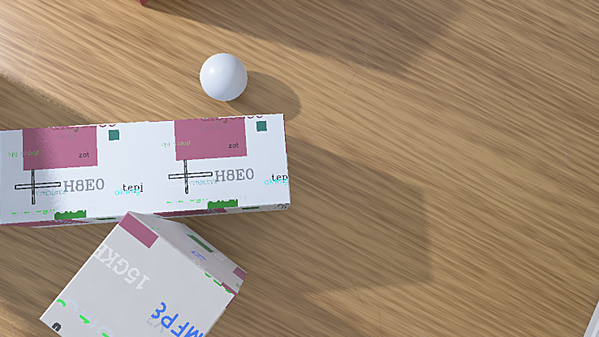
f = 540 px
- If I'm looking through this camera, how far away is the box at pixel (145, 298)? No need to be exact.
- Roughly 26 cm
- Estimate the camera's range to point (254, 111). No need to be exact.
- Roughly 48 cm
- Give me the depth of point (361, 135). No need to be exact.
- Roughly 49 cm
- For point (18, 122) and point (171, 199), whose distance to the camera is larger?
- Point (18, 122)
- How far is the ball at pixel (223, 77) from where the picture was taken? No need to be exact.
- Roughly 44 cm
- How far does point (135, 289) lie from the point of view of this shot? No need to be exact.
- Roughly 26 cm
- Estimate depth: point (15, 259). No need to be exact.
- Roughly 45 cm
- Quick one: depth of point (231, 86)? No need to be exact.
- Roughly 45 cm
